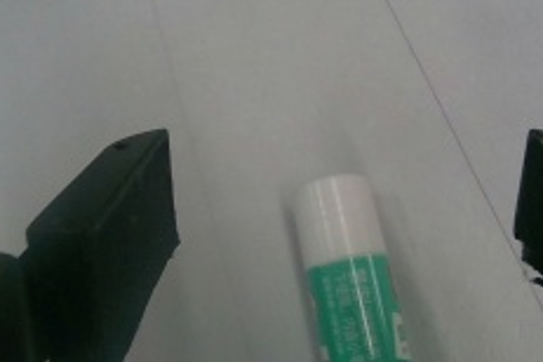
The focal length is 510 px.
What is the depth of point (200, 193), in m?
0.18
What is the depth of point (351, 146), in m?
0.19
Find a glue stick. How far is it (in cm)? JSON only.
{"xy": [356, 295], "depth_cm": 14.2}
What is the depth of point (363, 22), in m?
0.21
